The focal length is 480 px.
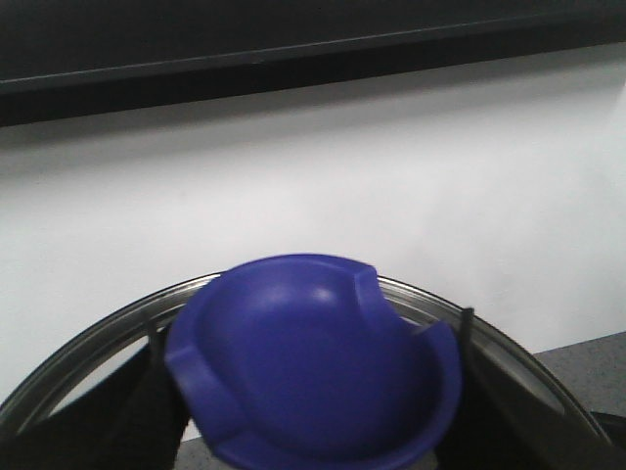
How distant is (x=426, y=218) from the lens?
16.22 inches

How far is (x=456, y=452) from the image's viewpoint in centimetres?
8.9

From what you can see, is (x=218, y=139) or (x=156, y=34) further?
(x=218, y=139)

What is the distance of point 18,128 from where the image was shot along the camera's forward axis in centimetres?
31.2

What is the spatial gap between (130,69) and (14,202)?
15.6cm

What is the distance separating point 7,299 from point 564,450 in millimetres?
387

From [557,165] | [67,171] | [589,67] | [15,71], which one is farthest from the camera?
[557,165]

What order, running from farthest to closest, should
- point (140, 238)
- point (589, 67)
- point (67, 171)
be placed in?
point (589, 67)
point (140, 238)
point (67, 171)

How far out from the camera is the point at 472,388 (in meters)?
0.082

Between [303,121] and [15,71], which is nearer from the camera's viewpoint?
[15,71]

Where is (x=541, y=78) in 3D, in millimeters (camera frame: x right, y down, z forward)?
(180, -107, 383)

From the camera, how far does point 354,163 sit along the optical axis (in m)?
0.376

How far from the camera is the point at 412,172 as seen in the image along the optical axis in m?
0.391

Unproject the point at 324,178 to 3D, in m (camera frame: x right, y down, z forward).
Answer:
(0.008, -0.027, 0.375)

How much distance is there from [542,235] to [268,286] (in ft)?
1.325

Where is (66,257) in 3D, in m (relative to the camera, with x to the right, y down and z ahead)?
(-0.180, 0.032, 0.351)

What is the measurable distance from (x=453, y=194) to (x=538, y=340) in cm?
21.0

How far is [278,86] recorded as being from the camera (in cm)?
26.6

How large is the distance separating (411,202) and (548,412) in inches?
13.19

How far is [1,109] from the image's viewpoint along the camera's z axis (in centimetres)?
23.9

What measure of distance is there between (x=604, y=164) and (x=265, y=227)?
0.306 m

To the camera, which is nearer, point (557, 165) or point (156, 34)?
point (156, 34)

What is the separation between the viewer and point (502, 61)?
0.370 meters
